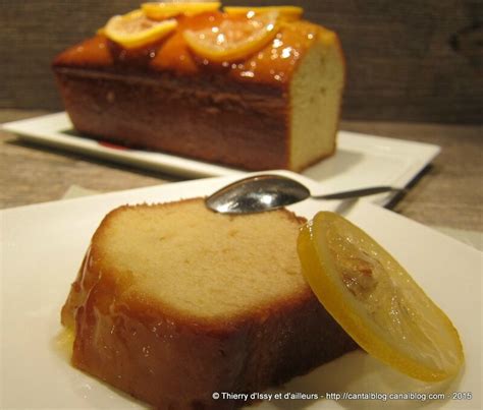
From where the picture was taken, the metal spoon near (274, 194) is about 0.318 metres away.
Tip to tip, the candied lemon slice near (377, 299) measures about 0.061 metres.
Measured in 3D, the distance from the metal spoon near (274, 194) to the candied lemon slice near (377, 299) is 0.089 metres.
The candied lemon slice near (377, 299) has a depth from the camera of 0.239 metres.
